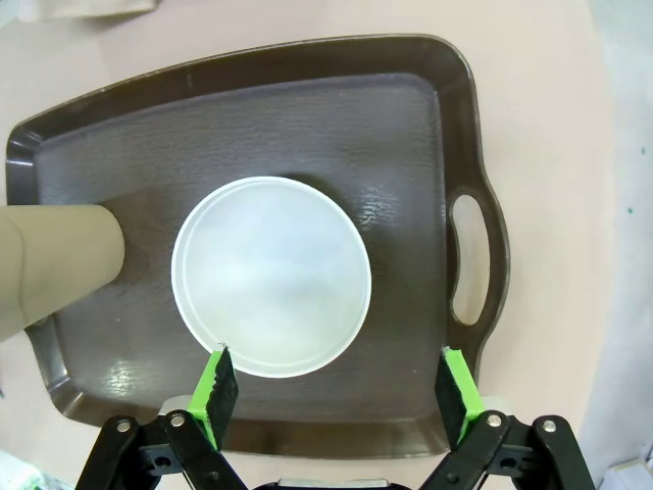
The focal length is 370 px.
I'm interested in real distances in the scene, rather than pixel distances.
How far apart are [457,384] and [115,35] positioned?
1.188 ft

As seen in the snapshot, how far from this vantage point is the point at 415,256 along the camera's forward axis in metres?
0.237

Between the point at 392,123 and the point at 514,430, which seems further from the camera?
the point at 392,123

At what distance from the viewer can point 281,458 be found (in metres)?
0.297

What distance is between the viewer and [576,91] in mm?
191

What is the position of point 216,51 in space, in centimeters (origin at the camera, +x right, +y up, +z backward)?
(-7.6, 15.3, -24.1)

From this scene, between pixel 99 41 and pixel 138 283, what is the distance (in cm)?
23.0

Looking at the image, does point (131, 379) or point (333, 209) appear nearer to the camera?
point (333, 209)

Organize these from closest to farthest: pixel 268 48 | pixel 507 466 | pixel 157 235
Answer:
1. pixel 507 466
2. pixel 268 48
3. pixel 157 235

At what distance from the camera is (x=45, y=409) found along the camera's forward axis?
38.1 cm

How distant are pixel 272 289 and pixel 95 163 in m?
0.199

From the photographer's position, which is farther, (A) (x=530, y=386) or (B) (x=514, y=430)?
(A) (x=530, y=386)

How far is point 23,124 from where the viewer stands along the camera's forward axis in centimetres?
24.2

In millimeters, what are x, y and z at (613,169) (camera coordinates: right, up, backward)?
(205, 60, -195)

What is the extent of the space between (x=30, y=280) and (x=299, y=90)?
0.209 meters

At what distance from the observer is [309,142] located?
9.31 inches

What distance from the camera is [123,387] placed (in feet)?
1.050

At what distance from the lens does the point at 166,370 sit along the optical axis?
301 mm

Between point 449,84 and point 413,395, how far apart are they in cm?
21.6

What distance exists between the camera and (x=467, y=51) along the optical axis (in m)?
0.204

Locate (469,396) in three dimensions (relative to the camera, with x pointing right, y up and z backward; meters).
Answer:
(0.051, -0.047, -0.113)

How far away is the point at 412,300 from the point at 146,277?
21.0cm

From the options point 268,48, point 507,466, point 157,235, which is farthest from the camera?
point 157,235
